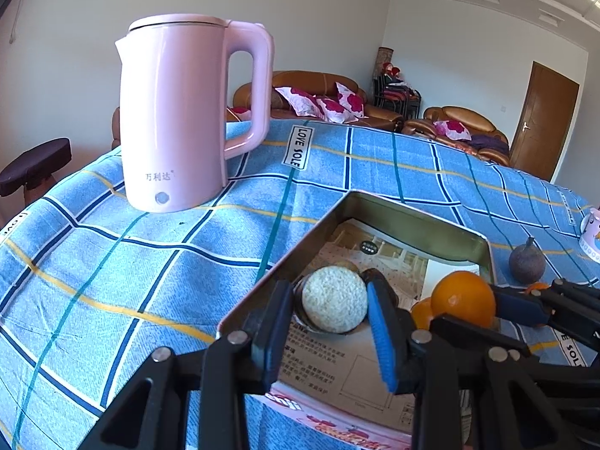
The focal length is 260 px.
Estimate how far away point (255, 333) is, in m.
0.080
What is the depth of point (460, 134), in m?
2.916
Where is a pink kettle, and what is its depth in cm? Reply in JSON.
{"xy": [184, 114], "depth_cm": 21.9}
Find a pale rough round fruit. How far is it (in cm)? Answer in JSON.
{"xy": [335, 299], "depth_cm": 10.8}
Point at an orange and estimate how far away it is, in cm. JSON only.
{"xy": [463, 298], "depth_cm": 11.6}
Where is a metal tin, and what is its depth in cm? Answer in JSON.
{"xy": [405, 220], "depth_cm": 25.2}
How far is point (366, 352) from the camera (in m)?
0.157
